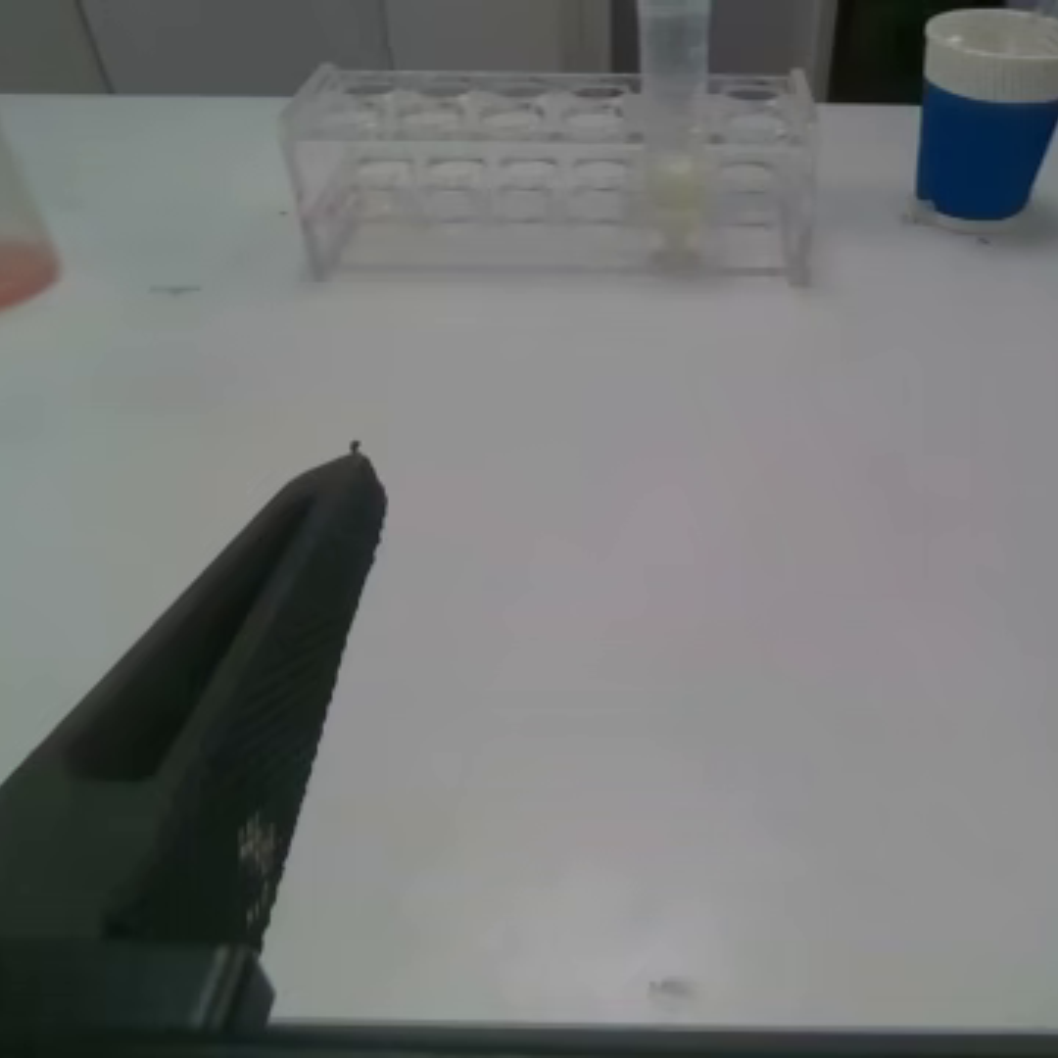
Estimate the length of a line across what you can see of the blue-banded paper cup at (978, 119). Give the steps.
Physical span ≈ 6.2 cm
Edge pixels: (924, 116), (1056, 124)
Span in pixels = √((1056 - 924)² + (124 - 116)²) = 132 px
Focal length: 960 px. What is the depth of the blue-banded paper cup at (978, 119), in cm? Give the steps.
Depth = focal length · physical span / span in pixels = 960 · 6.2 / 132 = 45.1 cm
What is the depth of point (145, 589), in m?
0.30
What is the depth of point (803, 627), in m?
0.29
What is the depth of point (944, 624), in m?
0.30
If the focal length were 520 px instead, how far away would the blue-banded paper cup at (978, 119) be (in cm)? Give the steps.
Depth = focal length · physical span / span in pixels = 520 · 6.2 / 132 = 24.4 cm
